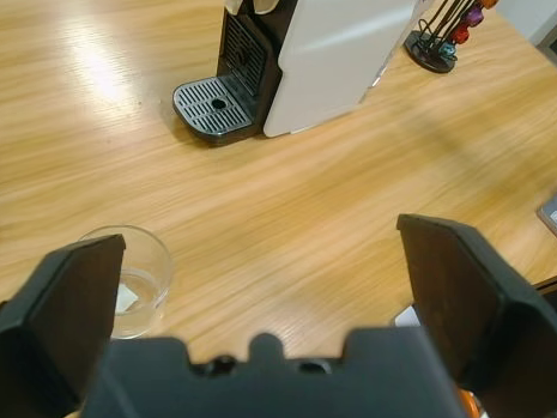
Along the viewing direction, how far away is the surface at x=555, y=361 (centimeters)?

approximately 7cm

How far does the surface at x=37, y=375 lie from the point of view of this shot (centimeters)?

approximately 7cm

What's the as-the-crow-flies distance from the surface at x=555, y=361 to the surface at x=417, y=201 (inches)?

approximately 19in

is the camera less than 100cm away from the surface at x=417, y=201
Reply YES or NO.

YES

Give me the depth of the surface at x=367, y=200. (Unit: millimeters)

approximately 484mm

